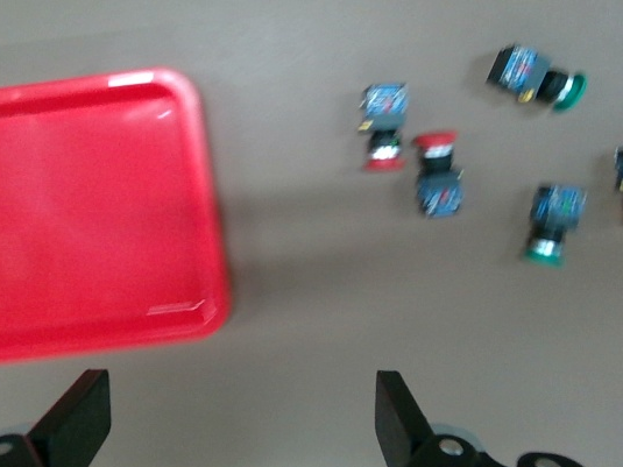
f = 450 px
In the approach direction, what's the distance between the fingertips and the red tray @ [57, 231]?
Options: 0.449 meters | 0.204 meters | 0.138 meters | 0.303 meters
0.303 meters
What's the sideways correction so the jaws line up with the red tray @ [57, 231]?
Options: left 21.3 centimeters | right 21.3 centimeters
left 21.3 centimeters
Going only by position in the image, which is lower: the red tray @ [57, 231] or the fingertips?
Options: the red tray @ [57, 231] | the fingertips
the fingertips
